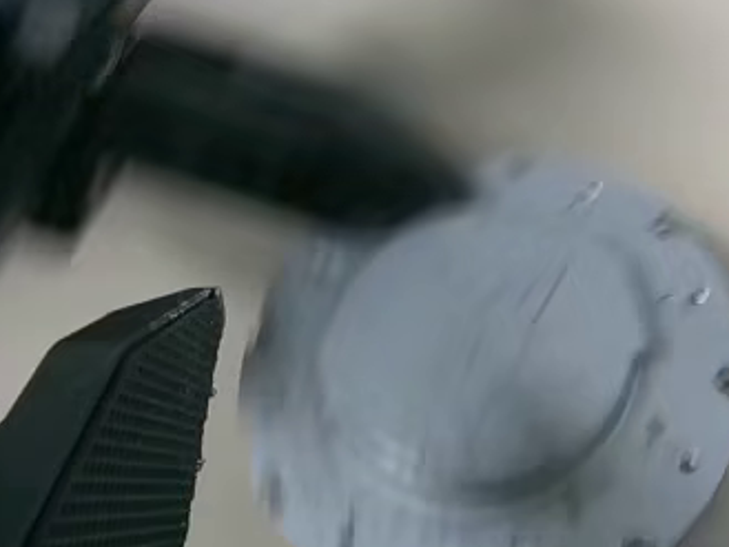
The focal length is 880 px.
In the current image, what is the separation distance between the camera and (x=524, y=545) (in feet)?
0.476

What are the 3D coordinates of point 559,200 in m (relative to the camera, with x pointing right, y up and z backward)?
(0.039, 0.015, -0.172)

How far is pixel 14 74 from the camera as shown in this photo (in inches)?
5.46

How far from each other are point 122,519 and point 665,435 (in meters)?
0.101

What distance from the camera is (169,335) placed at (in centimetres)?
8.7

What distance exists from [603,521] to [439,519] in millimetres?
27

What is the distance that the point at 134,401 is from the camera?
78mm

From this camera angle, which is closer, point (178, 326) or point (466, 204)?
point (178, 326)

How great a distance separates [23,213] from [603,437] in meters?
0.110

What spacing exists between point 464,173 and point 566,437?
2.25 inches

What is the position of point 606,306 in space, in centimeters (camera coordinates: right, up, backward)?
(4.5, -0.6, -15.9)

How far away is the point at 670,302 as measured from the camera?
158mm

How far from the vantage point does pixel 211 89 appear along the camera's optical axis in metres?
0.161

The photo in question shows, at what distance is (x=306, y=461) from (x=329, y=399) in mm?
12

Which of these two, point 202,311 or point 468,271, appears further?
point 468,271

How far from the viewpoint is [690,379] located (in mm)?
151

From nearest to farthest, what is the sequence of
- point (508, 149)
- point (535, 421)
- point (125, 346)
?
point (125, 346)
point (535, 421)
point (508, 149)

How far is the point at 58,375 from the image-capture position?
0.249ft

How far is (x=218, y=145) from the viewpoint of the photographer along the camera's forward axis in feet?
0.533

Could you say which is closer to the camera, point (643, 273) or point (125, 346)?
point (125, 346)

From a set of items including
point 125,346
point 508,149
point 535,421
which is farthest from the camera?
point 508,149

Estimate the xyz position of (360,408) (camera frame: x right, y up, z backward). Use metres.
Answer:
(0.000, -0.024, -0.160)
